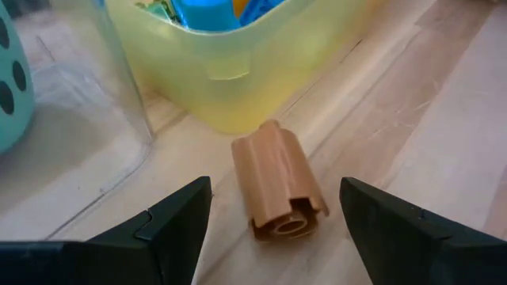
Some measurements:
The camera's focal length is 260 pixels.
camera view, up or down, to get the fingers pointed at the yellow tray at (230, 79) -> For the fingers to point right at the yellow tray at (230, 79), the wrist-cam view says move up.
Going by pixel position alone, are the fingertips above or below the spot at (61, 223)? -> In the shot, the fingertips are above the spot at (61, 223).
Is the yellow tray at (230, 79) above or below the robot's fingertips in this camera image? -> In the camera image, the yellow tray at (230, 79) is above the robot's fingertips.
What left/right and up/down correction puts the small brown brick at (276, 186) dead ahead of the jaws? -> The lateral and vertical move bringing the gripper in line with the small brown brick at (276, 186) is 0.2 cm left and 0.8 cm up.
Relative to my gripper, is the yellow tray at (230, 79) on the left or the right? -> To reach the yellow tray at (230, 79), the hand has to go left.
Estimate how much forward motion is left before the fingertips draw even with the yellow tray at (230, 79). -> Moving straight along its axis, the tool tip reaches the level of the yellow tray at (230, 79) after 2.7 cm.
